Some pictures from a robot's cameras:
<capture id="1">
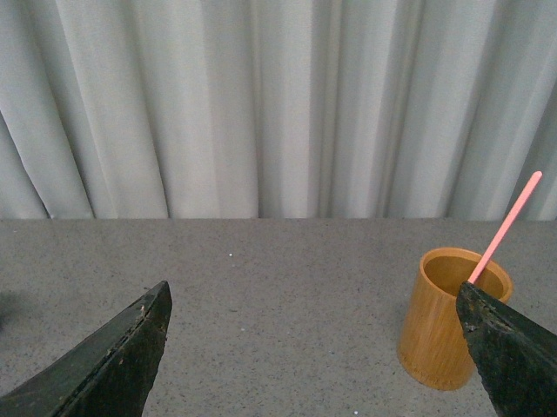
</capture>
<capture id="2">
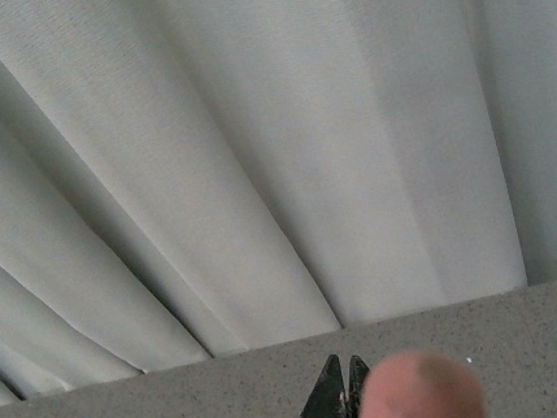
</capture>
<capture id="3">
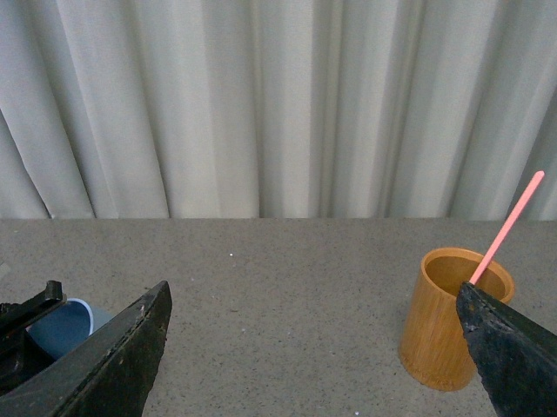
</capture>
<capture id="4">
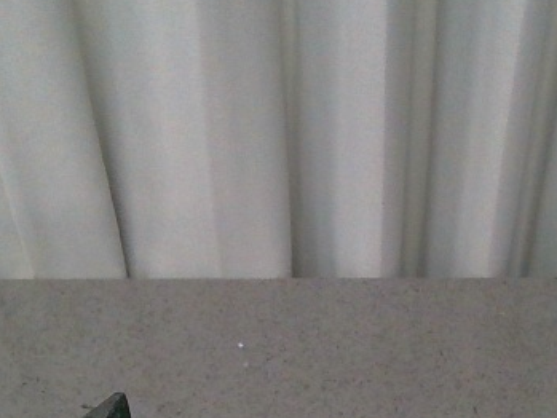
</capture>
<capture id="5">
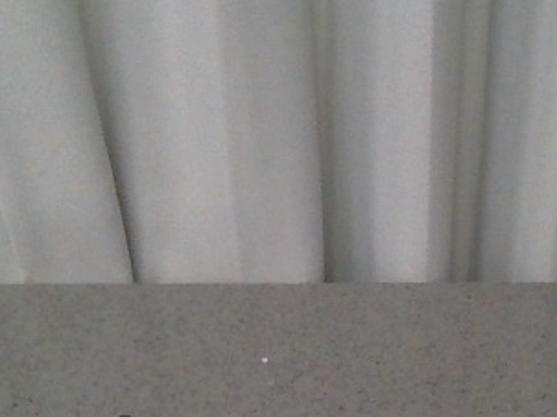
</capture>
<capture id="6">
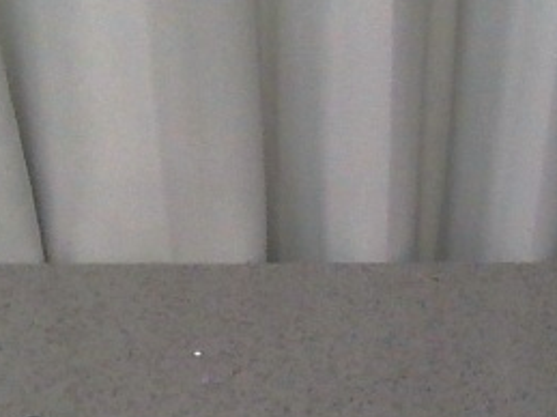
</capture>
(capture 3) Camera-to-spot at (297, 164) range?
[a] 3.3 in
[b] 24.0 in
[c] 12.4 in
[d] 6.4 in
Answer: b
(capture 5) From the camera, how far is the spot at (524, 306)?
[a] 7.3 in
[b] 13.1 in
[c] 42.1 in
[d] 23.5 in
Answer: d
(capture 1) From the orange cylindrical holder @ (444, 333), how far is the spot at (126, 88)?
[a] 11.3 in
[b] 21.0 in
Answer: b
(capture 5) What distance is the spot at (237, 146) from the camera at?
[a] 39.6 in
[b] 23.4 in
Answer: b
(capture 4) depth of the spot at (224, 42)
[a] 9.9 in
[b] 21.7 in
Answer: b
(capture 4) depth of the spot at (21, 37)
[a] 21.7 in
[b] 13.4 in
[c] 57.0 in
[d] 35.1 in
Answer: a
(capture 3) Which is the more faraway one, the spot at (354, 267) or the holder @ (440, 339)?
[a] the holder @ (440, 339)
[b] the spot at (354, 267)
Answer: b
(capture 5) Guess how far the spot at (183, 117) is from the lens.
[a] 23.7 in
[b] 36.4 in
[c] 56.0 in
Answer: a
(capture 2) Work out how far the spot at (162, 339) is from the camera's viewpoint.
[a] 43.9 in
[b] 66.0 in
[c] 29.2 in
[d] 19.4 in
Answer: d
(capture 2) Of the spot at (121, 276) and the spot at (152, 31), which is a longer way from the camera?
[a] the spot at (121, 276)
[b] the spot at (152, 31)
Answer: a
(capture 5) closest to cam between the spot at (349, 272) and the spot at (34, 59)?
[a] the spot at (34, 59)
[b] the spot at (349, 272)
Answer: a
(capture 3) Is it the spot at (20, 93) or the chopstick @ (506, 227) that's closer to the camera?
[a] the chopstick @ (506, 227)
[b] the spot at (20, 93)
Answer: a
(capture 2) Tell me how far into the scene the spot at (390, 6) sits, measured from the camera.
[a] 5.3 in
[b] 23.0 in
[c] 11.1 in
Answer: c
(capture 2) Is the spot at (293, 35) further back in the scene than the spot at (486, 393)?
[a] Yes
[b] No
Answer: b
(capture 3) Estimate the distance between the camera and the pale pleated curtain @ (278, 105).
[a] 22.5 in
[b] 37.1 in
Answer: a
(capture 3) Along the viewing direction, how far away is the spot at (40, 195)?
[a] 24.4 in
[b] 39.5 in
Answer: a
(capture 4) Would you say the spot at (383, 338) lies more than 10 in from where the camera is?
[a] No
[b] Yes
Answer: b
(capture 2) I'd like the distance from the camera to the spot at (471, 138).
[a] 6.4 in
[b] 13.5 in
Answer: b
